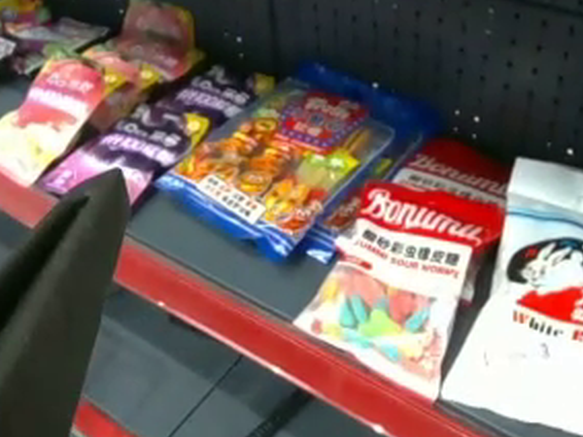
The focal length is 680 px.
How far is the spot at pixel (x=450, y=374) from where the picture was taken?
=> About 50.1 cm
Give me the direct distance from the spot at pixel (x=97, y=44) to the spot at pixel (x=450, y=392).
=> About 66.3 cm
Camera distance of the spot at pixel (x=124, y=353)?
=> About 103.5 cm
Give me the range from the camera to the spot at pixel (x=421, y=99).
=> About 70.9 cm
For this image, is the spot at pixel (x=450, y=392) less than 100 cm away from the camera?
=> Yes
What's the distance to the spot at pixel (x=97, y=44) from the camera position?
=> About 91.0 cm
